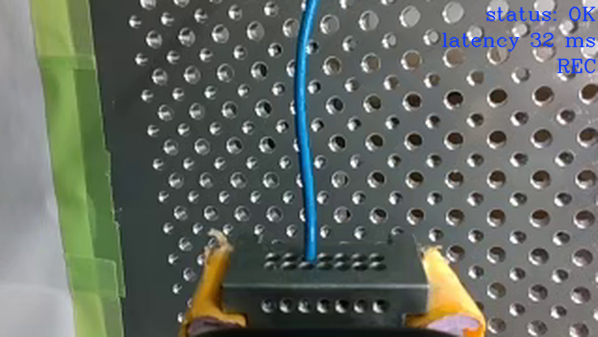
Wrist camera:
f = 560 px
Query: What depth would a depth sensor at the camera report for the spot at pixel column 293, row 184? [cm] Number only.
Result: 31.3
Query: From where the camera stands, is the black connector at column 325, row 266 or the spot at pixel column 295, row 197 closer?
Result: black connector at column 325, row 266
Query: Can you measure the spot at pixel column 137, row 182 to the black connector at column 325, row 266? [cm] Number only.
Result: 25.3
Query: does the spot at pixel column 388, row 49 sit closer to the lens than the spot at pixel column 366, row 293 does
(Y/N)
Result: N
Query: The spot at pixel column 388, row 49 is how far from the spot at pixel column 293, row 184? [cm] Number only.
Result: 8.9
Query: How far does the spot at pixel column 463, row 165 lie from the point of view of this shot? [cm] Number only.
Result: 28.1
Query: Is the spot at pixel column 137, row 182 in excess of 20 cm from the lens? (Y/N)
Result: Y
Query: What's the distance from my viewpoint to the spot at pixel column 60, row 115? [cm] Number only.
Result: 34.9
